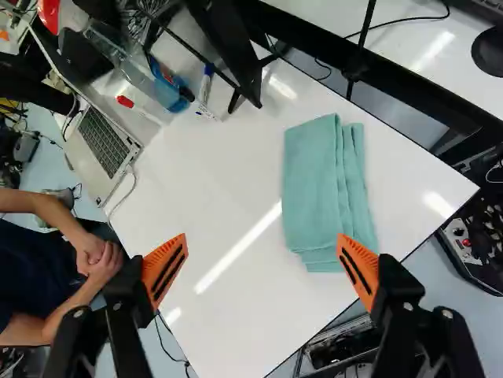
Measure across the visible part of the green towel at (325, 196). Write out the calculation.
Actual span ≈ 25.7 cm
Edge pixels: (316, 119), (334, 271)
Apparent span = √((334 − 316)² + (271 − 119)²) = 153 px
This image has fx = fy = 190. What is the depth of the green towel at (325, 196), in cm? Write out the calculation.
Distance from the camera = focal length × actual span / apparent span = 190 × 25.7 / 153 = 31.9 cm
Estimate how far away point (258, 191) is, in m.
0.383
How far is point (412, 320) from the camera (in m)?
0.096
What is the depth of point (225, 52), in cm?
23.8
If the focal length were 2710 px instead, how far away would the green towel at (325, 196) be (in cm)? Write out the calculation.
Distance from the camera = focal length × actual span / apparent span = 2710 × 25.7 / 153 = 455.2 cm
